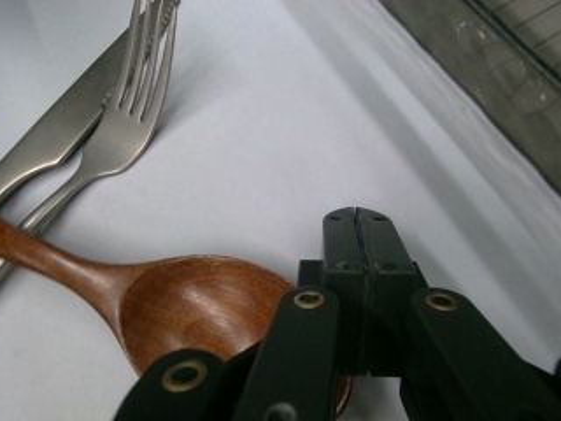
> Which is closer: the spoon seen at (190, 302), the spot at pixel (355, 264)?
the spot at pixel (355, 264)
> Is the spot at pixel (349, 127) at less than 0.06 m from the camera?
no
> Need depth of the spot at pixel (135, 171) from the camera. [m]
0.139 m
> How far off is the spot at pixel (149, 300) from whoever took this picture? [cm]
10.9 cm
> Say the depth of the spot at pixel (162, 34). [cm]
15.8 cm
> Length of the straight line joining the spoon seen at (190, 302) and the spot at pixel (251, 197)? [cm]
3.8 cm
